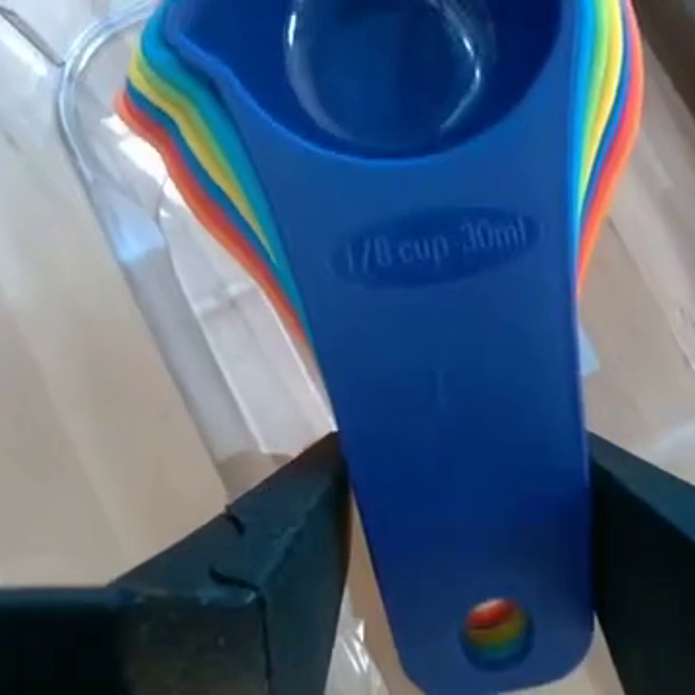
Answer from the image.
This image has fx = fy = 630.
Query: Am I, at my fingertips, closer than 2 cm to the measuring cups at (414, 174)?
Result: no
